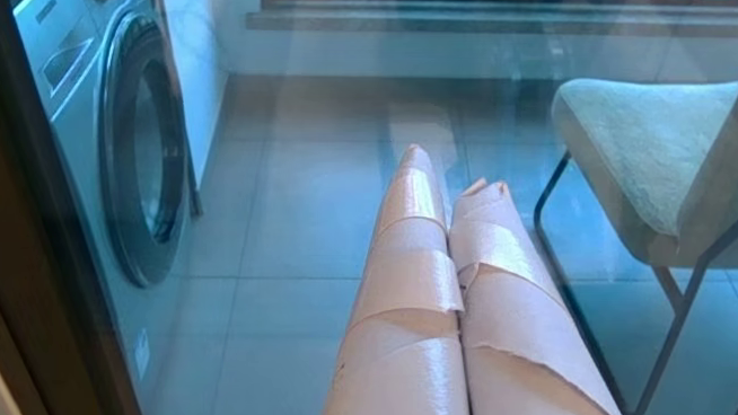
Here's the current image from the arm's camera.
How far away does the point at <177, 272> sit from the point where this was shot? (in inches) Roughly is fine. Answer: Around 31 in.
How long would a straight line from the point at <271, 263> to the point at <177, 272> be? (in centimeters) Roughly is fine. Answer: Just about 10 cm.
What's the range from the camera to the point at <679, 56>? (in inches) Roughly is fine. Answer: Around 25 in.
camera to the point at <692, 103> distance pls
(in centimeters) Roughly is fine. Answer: Maybe 65 cm.
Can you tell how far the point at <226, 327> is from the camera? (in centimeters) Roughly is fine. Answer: Roughly 84 cm.
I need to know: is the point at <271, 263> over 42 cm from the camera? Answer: yes
